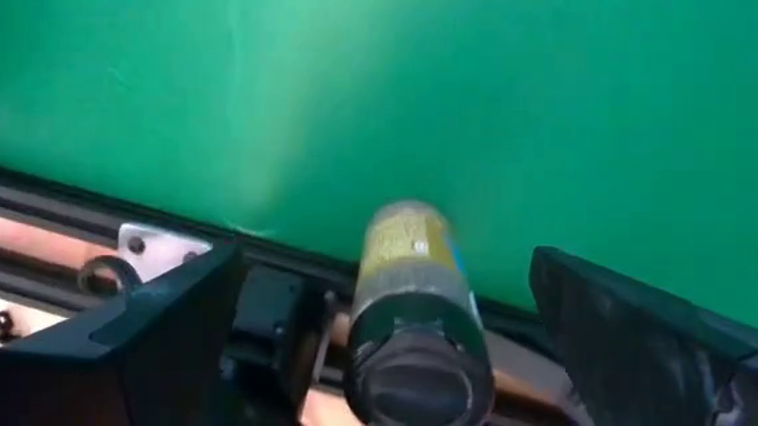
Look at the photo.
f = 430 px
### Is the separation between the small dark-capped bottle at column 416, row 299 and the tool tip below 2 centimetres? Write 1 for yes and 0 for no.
0

